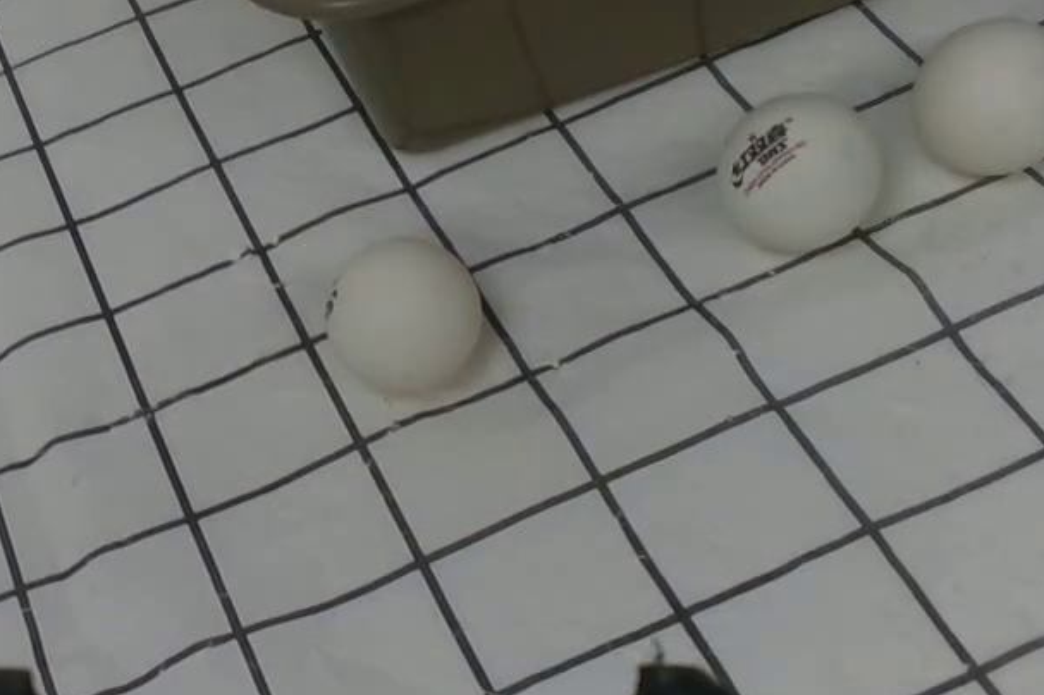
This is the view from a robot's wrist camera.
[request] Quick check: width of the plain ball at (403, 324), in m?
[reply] approximately 0.04 m
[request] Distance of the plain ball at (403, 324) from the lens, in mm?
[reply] approximately 384 mm
